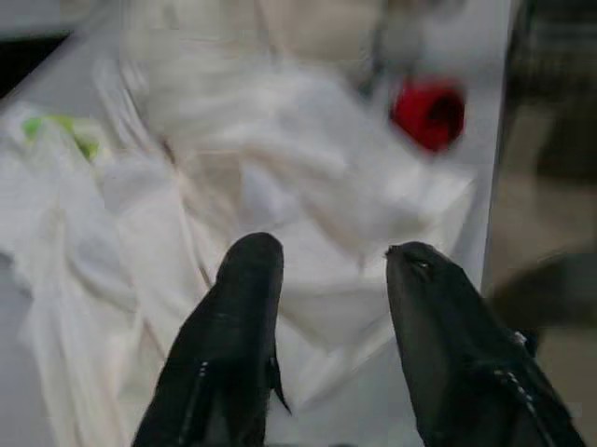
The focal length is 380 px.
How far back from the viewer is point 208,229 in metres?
0.255

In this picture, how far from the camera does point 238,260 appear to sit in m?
0.082

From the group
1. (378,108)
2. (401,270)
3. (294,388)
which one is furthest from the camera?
(378,108)

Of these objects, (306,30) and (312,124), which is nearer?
(312,124)

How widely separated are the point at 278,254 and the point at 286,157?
16.5 cm

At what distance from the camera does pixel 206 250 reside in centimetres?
25.0

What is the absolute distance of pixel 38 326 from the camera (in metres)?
0.273

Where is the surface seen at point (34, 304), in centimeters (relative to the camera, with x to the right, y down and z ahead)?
(-20.5, 5.8, 29.1)

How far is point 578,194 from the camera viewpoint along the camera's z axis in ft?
2.915

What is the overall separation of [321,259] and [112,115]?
23.6cm

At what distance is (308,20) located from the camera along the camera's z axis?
37.4cm

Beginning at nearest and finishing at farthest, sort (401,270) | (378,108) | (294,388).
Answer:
(401,270), (294,388), (378,108)

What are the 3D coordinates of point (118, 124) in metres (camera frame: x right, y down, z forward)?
(-0.158, -0.091, 0.328)

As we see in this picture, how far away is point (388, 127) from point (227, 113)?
5.04 inches

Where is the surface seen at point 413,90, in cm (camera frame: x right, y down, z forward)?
(9.0, -10.8, 29.3)

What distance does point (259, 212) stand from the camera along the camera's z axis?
0.241m

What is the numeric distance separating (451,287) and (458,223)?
0.692ft

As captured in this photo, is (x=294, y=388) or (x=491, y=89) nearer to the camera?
(x=294, y=388)

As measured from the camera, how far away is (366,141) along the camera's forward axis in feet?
0.942

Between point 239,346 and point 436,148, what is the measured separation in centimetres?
29.6

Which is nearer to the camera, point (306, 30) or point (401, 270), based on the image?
point (401, 270)

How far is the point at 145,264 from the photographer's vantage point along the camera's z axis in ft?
0.874

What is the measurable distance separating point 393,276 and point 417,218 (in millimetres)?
171
